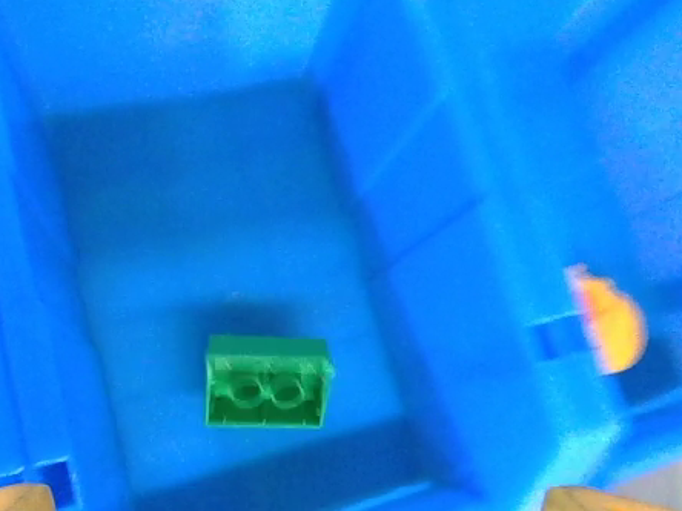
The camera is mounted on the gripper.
What depth would a depth sensor at the camera report for the point at (559, 385), in centimeters? Answer: 18.2 centimetres
Give me the depth of the point at (495, 376). Report lengths in centimeters. Answer: 20.4 centimetres
Give me the range from the camera to the green brick at (269, 379). Report lengths in centimeters. Answer: 23.6 centimetres
Please tell me the depth of the containers at (369, 198) as seen from the camera. Report lengths in centimeters. Answer: 27.0 centimetres
Distance from the green brick at (269, 379) to the point at (495, 376), in centimeters? Answer: 8.6 centimetres
